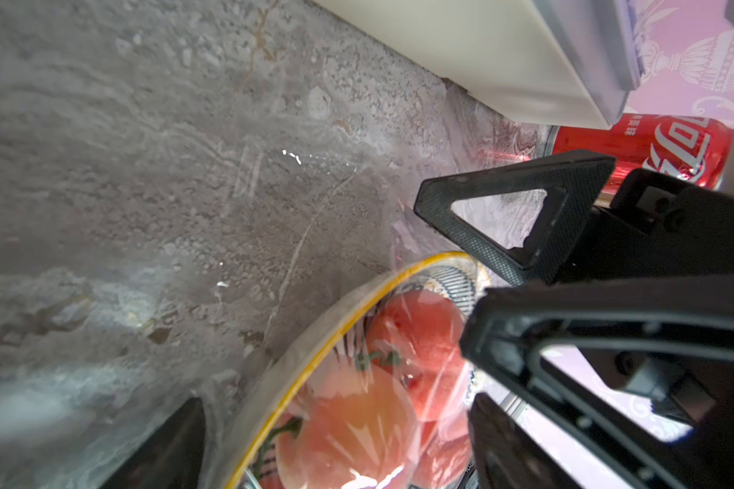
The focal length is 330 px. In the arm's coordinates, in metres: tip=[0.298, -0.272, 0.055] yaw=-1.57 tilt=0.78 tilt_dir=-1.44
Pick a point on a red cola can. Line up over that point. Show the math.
Red cola can: at (641, 148)
Spot straight below the gripper: (340, 409)
Gap right in the image ≈ 0.303 m
Gap up in the image ≈ 0.040 m
Image right, in the arm's axes = (cos(yaw), sin(yaw)) = (cos(-1.57), sin(-1.57)) = (0.001, -1.000)
Image up, in the arm's axes = (-sin(yaw), cos(yaw)) = (1.000, 0.001)
Move = gap right × image right + gap up × image up = 0.303 × (0.001, -1.000) + 0.040 × (1.000, 0.001) = (0.040, -0.303) m
Goal = tip + move = (0.298, -0.272) + (0.040, -0.303) = (0.338, -0.575) m
Distance to move = √(0.040² + (-0.303)²) = 0.306 m
Lined up already (within 0.02 m)? 0.306 ≥ 0.02, so no
